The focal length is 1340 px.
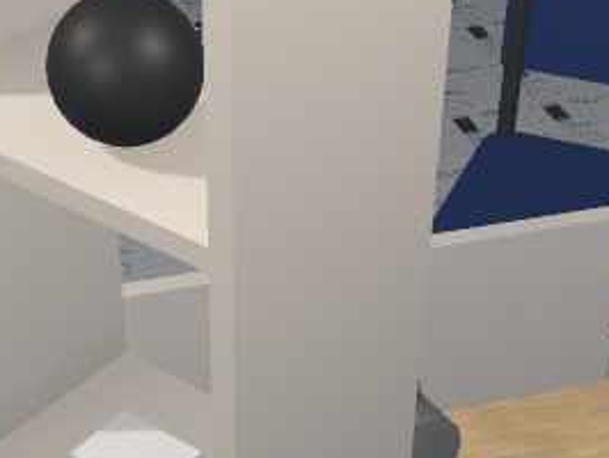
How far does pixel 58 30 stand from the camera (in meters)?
0.581

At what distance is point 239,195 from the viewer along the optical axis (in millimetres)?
525

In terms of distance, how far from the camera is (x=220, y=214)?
20.83 inches

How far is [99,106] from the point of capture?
1.873 feet

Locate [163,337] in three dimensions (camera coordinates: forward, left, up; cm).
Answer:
(116.3, 12.3, -9.5)

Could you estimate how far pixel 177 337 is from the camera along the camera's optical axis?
116.7 cm

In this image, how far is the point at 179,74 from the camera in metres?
0.576

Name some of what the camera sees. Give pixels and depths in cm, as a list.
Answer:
- ball (124,67): 56.4 cm

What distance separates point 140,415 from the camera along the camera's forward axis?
84.0 centimetres

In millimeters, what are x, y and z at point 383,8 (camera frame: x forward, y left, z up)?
(566, -33, 92)

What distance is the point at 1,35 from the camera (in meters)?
0.701
